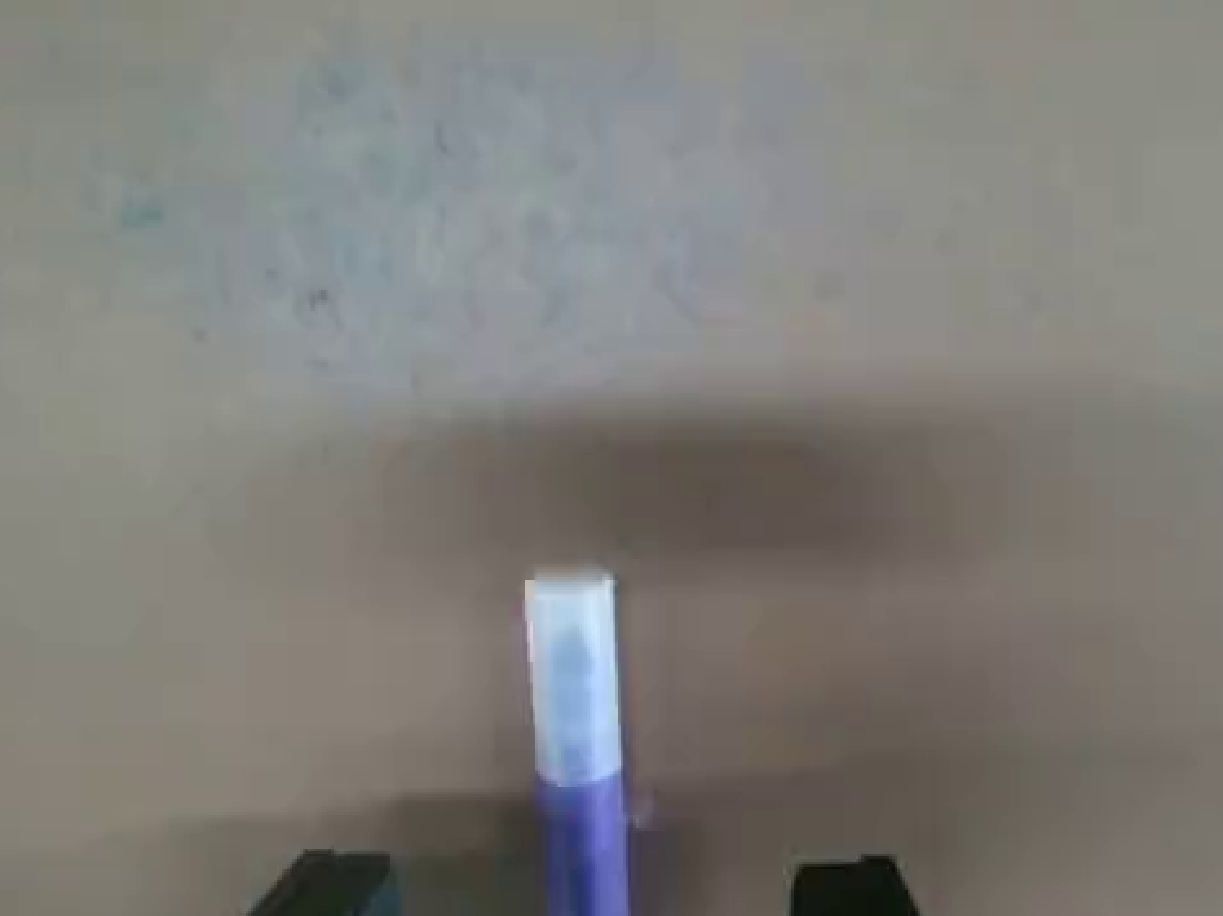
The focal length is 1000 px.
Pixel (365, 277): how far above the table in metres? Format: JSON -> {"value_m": 0.000}
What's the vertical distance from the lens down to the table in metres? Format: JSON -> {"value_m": 0.174}
